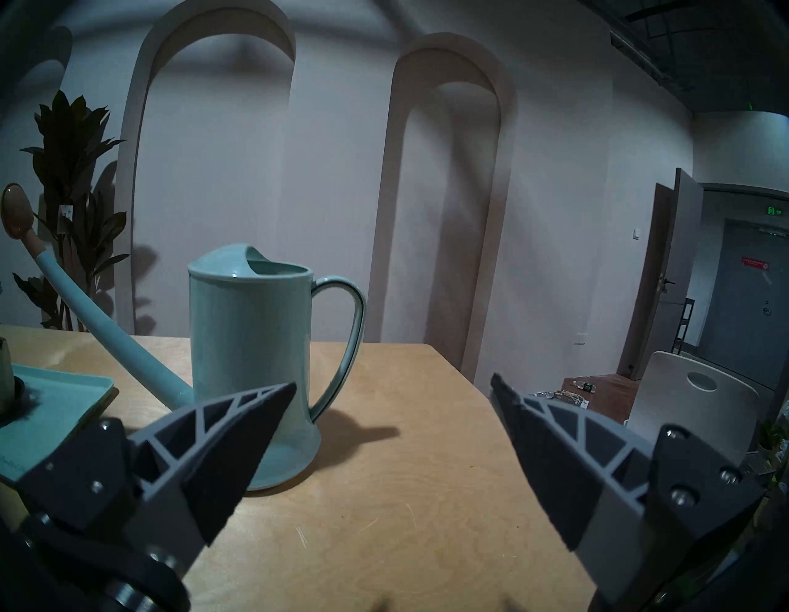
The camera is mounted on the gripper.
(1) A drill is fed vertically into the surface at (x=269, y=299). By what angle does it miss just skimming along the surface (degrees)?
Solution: 1 deg
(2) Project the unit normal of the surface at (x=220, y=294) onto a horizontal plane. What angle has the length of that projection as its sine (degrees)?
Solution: 88 deg
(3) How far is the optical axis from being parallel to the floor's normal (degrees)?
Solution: 77 deg
